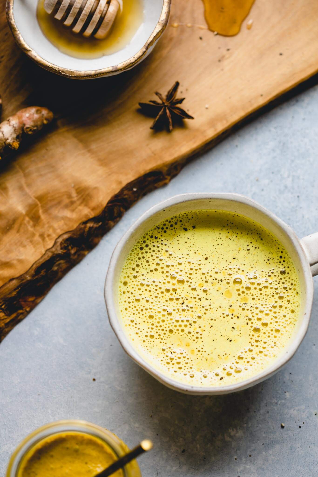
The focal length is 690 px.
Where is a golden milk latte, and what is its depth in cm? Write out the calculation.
Pixel: (208, 297)
Opposite edges: (121, 277), (297, 317)
Apparent size = sqrt((297 - 121)^2 + (317 - 277)^2) = 180 px
Actual size: about 8.4 cm
Distance from the camera = focal length * actual size / apparent size = 690 * 8.4 / 180 = 32.2 cm
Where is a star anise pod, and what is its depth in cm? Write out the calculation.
Pixel: (166, 108)
Opposite edges: (146, 113), (185, 98)
Apparent size = sqrt((185 - 146)^2 + (113 - 98)^2) = 42 px
Actual size: about 2.1 cm
Distance from the camera = focal length * actual size / apparent size = 690 * 2.1 / 42 = 34.5 cm
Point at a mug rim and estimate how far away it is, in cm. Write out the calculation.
Pixel: (151, 368)
Opposite edges: (108, 271), (308, 323)
Apparent size = sqrt((308 - 108)^2 + (323 - 271)^2) = 207 px
Actual size: about 9.2 cm
Distance from the camera = focal length * actual size / apparent size = 690 * 9.2 / 207 = 30.7 cm
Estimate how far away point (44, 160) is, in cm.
34.5
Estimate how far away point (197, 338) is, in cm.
32.0
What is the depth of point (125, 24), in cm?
35.4
